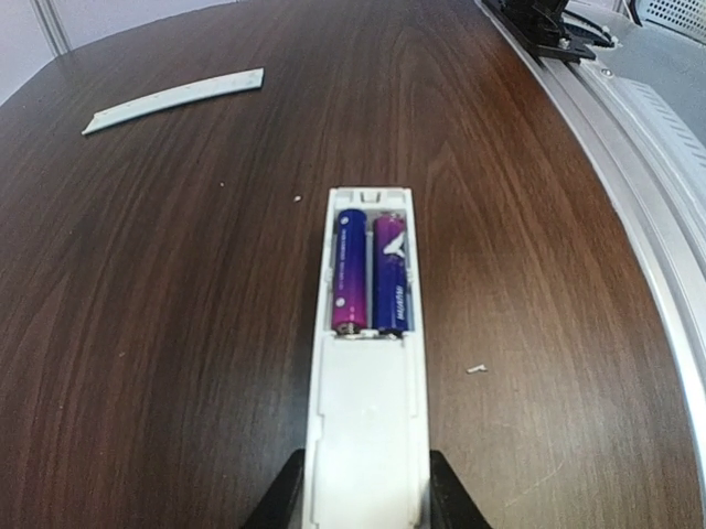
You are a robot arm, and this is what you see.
closer one? the surface at (242, 225) / the surface at (520, 378) -> the surface at (520, 378)
Work out how far the surface at (221, 229) is from the camera's viewpoint. Report lengths in metres. -> 0.153 m
Estimate the distance that separates the surface at (428, 257) and the surface at (484, 450). Report lengths in metres. -> 0.073 m
depth from camera for the surface at (590, 233)
Report lengths in metres. -> 0.145 m
Distance of the surface at (484, 450) from the lens, in metres? -> 0.099 m
Please report the distance between the lens and the surface at (288, 260). Report lengths in metres. -> 0.142 m
